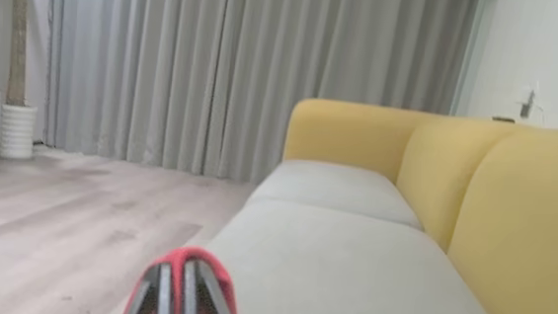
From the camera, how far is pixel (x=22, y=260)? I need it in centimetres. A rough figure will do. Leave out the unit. 151
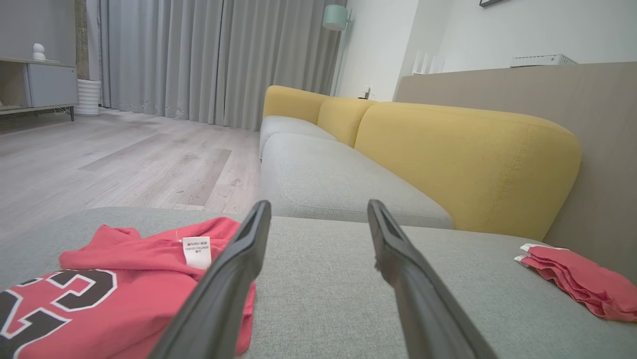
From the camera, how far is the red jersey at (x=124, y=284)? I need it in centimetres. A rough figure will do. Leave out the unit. 20
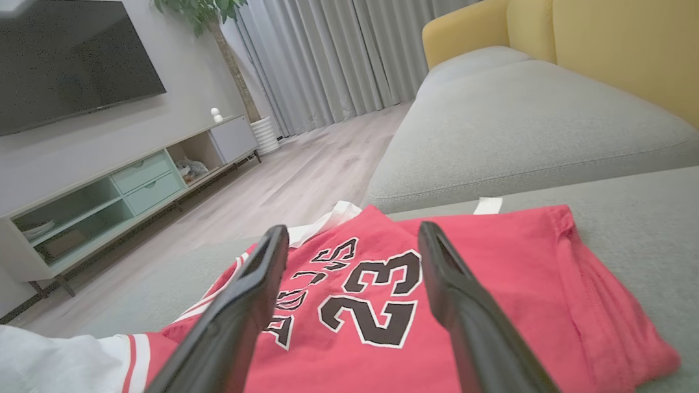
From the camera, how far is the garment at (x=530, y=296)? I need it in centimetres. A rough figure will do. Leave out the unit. 20
